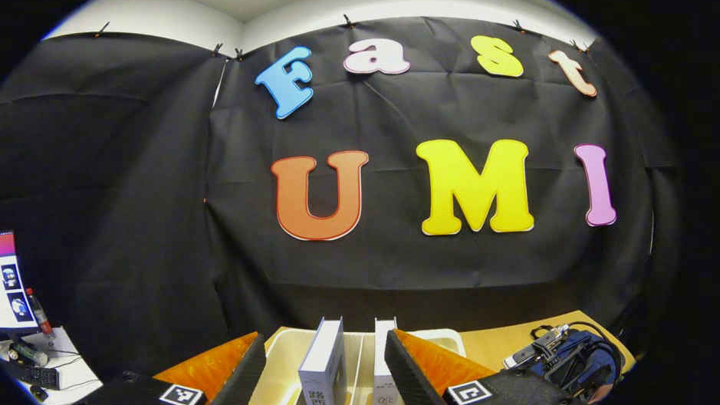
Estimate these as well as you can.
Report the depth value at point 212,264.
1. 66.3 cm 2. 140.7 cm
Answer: 1
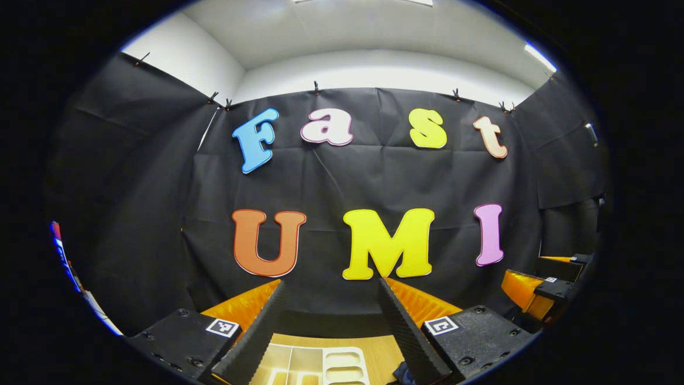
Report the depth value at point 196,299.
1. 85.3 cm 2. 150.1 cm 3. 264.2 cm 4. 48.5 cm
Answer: 4
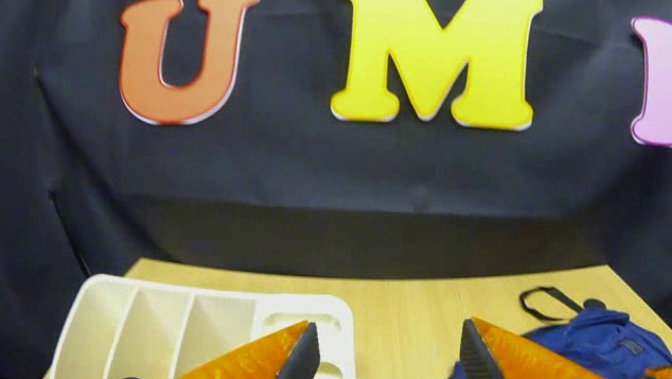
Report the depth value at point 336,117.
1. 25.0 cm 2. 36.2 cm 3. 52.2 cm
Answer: 3
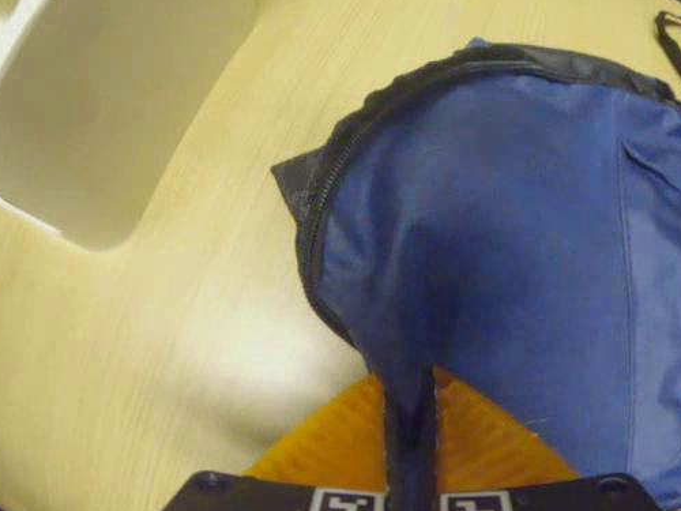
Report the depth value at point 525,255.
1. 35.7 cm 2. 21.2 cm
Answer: 2
